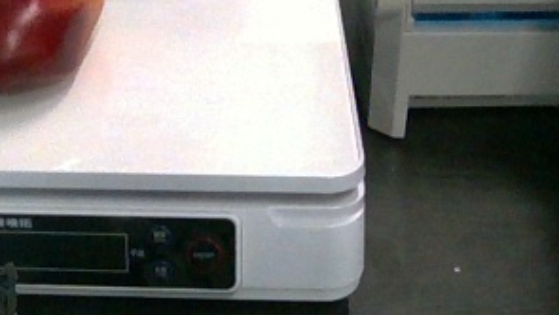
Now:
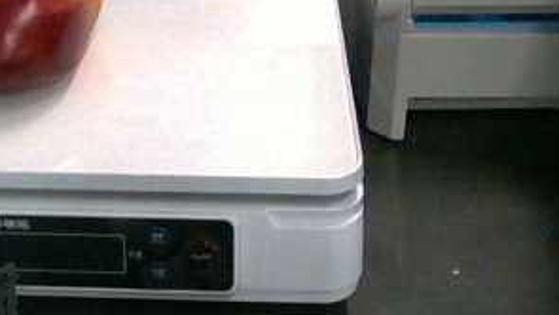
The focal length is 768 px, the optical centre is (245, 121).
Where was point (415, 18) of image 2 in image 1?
[416, 16]
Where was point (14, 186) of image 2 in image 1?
[16, 186]
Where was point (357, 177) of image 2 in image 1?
[358, 175]
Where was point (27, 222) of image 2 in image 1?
[30, 221]
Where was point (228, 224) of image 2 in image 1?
[230, 223]
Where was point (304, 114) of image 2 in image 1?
[305, 113]
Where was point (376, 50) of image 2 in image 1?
[377, 48]
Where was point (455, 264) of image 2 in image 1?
[456, 262]
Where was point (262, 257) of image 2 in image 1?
[264, 255]
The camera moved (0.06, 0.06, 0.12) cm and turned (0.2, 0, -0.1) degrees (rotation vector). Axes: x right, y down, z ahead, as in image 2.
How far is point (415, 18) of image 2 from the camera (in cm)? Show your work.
Match in image 1: (416, 16)
Lens distortion: small
Without the rotation = (416, 16) rotated by (-0.2, 0, 0.1) degrees = (416, 19)
Shift in x = 416 - 415 = 1 px, too small to triangulate
Estimated depth: about 49.6 cm
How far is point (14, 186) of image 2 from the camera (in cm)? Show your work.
Match in image 1: (16, 186)
Lens distortion: small
Without the rotation = (16, 186) rotated by (-0.2, 0, 0.1) degrees = (16, 188)
Shift in x = 16 - 14 = 2 px, too small to triangulate
Estimated depth: about 35.2 cm
